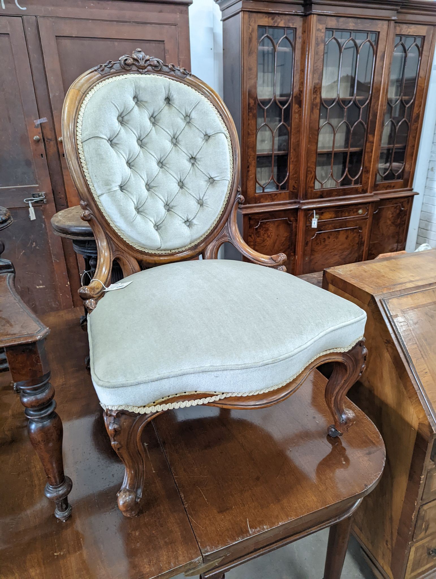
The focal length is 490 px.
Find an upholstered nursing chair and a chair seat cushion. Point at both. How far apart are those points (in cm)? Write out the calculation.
Upholstered nursing chair: pixel (177, 295), depth: about 100.5 cm
Chair seat cushion: pixel (211, 333), depth: about 90.2 cm
Difference across the image: about 9.9 cm
Depth difference = 100.5 - 90.2 = 10.3 cm
Distance = sqrt(difference across the image^2 + depth difference^2) = sqrt(9.9^2 + 10.3^2) = 14.3 cm
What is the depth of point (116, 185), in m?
1.153
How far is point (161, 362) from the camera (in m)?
0.850
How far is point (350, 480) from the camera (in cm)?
101.9
